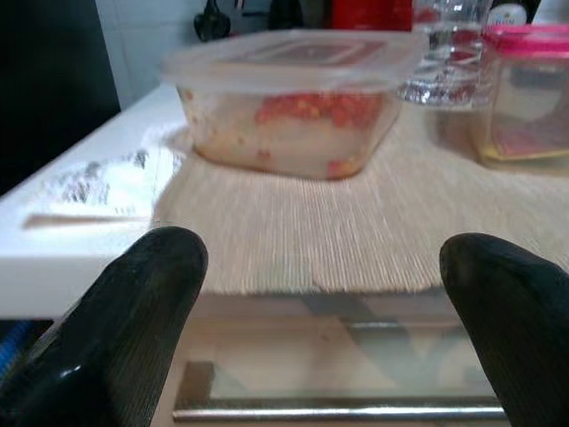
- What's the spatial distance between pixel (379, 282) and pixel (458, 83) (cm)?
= 25.0
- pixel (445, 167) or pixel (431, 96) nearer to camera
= pixel (445, 167)
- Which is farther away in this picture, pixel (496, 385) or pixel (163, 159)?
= pixel (163, 159)
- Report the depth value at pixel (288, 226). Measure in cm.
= 16.8
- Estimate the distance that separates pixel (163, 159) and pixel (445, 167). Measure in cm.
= 15.2
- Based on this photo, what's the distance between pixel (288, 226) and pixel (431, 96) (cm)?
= 22.5
